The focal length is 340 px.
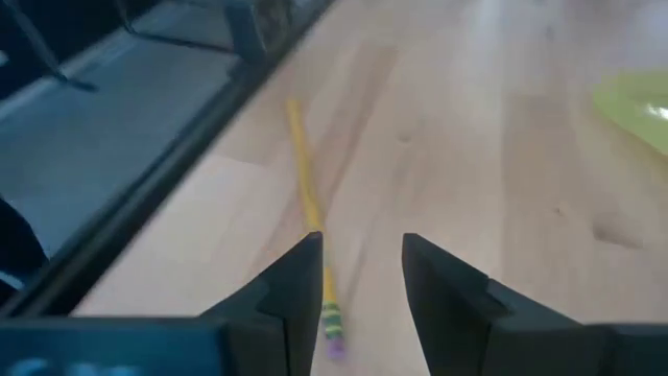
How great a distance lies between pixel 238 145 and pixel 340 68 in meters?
0.120

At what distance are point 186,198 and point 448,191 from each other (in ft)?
0.502

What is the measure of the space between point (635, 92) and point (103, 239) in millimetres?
382

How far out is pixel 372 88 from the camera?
26.8cm

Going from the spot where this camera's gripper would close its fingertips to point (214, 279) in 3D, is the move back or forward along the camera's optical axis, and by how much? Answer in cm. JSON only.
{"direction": "forward", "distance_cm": 5.2}

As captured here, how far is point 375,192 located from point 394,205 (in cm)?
1.4

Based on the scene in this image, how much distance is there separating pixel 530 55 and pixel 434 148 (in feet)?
0.539

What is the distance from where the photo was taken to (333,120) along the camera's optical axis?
24.1 cm

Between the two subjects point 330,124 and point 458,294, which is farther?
point 330,124

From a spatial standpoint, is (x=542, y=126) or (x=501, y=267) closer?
(x=501, y=267)

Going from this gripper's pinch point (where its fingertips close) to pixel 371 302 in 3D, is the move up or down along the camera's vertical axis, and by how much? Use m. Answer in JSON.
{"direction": "down", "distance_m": 0.034}

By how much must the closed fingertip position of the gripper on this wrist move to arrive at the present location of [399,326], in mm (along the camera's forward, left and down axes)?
(37, -18, 42)

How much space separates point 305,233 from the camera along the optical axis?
177 mm

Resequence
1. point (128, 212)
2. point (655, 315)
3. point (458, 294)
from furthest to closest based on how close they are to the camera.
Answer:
1. point (128, 212)
2. point (655, 315)
3. point (458, 294)

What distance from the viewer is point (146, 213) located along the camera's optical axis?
18.8 cm

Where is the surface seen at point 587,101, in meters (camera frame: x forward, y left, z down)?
(0.254, -0.194, -0.066)

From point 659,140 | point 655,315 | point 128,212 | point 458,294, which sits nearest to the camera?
point 458,294

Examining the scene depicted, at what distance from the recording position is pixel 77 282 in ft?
0.529

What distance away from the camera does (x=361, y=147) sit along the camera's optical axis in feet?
0.728

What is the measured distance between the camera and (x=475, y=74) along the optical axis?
28.0 centimetres

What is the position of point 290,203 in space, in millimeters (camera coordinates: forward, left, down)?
(191, 24, 9)

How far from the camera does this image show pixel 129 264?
0.546 feet

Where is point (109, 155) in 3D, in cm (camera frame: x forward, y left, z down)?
(119.4, 80.7, -11.7)

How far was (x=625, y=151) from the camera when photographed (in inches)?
8.59

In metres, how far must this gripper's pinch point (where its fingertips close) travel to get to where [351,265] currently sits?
0.060

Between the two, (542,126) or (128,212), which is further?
(542,126)
